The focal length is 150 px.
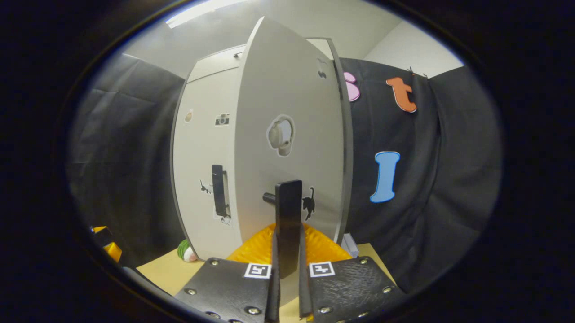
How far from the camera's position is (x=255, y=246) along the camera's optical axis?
0.10 metres

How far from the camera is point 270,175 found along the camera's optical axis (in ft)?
0.44

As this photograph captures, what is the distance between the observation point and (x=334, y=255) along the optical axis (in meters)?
0.08

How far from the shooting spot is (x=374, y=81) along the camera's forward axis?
49.7 cm

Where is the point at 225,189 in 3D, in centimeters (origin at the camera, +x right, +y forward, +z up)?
(-6.5, 13.8, -2.9)

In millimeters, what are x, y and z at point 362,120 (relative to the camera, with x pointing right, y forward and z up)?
(314, 524, 212)

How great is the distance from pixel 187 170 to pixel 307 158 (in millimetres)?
147

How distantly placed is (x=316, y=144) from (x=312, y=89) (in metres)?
0.08

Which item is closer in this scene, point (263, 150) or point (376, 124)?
point (263, 150)

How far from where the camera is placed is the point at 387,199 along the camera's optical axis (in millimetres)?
543

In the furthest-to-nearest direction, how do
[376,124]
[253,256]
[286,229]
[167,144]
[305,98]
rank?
[376,124], [167,144], [305,98], [286,229], [253,256]

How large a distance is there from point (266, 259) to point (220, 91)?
19.6 cm

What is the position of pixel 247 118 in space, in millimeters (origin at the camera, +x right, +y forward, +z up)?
(-37, 119, 47)

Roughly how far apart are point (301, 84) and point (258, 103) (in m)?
0.07

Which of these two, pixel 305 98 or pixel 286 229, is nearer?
pixel 286 229

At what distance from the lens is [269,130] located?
0.13 m

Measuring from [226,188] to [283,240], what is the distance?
8.2cm

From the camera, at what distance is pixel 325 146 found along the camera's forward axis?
0.16 m

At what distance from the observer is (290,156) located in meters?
0.14

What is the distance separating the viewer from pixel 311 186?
153mm

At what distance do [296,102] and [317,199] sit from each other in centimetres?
12.6

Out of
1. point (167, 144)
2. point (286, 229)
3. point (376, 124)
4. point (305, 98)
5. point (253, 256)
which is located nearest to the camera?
point (253, 256)

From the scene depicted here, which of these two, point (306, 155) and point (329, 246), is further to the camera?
point (306, 155)
